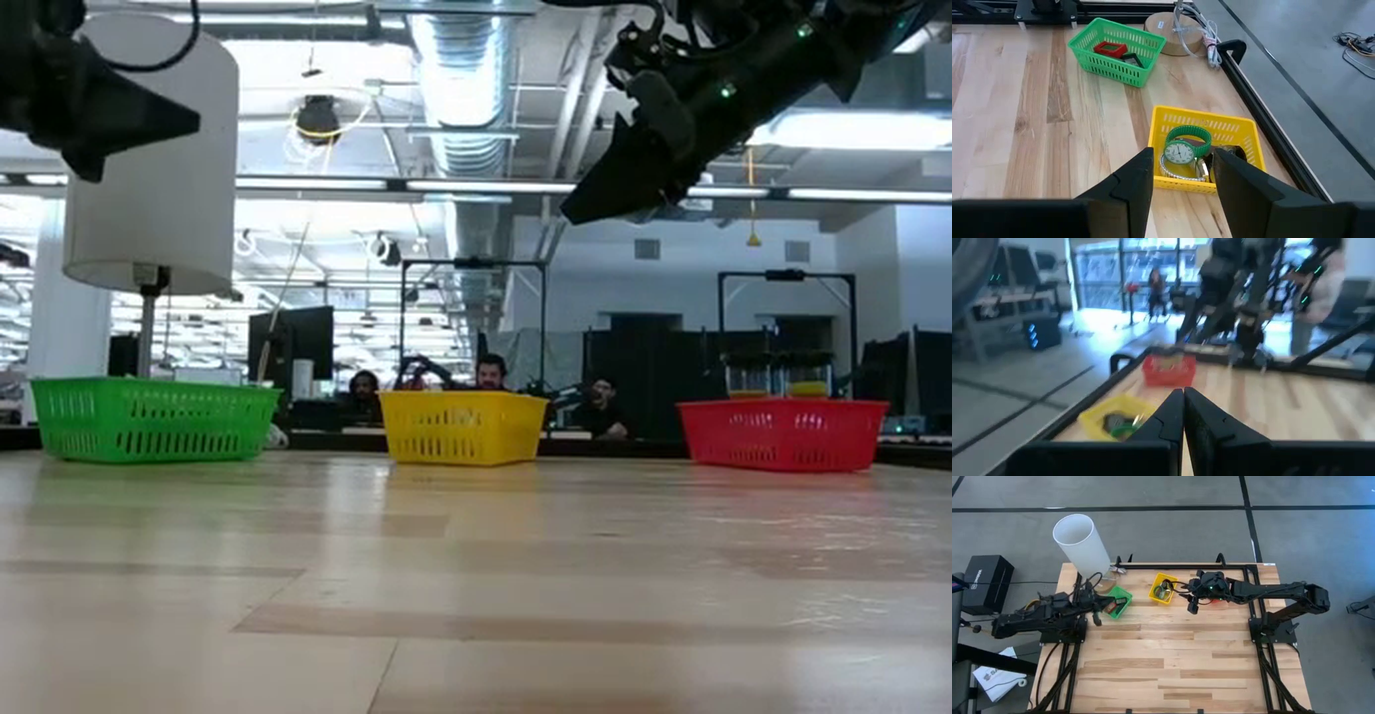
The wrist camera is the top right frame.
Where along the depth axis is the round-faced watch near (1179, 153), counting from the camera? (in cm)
Approximately 29.1cm
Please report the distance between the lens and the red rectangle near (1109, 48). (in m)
Approximately 0.425m
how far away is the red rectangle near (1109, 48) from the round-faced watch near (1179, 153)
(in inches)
Approximately 10.4in
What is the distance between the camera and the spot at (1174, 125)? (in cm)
Approximately 33.6cm
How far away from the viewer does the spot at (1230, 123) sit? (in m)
Approximately 0.326m
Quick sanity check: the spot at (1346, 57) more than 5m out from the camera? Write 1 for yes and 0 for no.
0
